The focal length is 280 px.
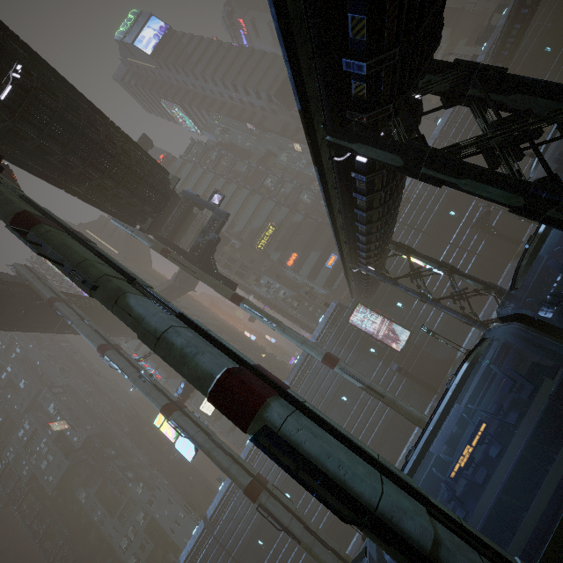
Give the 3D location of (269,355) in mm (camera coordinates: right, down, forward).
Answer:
(-2488, 15571, 58969)

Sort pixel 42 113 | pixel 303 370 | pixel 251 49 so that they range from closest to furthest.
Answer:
pixel 42 113, pixel 303 370, pixel 251 49

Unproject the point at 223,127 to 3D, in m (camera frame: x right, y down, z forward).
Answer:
(-12.66, -33.72, 61.84)

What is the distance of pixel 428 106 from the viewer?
4794cm

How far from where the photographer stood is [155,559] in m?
48.2

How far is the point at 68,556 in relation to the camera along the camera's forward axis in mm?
49500

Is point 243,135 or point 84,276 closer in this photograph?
point 84,276

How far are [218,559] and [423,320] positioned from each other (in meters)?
34.7

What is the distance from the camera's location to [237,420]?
5684 millimetres

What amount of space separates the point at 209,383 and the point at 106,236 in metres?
75.5

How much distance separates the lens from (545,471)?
8617mm

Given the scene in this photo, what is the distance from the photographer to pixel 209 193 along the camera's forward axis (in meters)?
55.3

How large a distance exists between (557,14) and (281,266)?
4764 cm

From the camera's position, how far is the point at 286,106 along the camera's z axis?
55281mm

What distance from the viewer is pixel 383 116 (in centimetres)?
710

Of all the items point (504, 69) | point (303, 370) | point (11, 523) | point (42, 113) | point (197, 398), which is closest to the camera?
point (504, 69)

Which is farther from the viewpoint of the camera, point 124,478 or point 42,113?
point 124,478

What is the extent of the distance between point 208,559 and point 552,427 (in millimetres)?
38185

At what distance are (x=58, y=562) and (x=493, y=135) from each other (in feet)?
274

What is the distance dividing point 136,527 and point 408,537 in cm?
6466

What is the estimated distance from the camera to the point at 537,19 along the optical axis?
34969 millimetres

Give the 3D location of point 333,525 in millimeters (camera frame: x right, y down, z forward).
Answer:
(5381, 25094, 28938)

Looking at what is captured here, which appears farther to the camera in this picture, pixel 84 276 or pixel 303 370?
pixel 303 370
